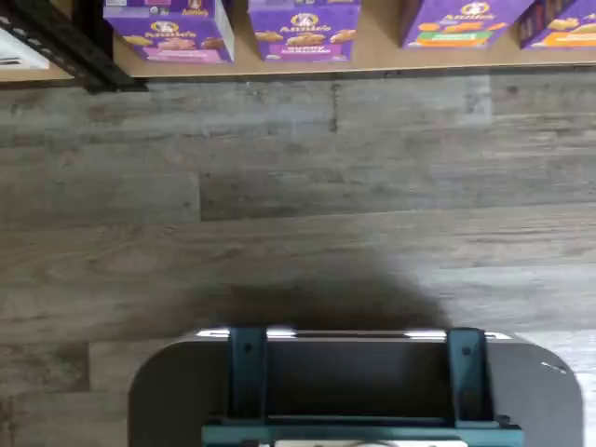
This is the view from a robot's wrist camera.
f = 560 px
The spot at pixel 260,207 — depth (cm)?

approximately 95.9 cm

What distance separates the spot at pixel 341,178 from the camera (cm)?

approximately 95.7 cm

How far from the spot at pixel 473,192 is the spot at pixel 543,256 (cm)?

approximately 15.8 cm

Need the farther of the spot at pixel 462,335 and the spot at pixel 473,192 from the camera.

the spot at pixel 473,192

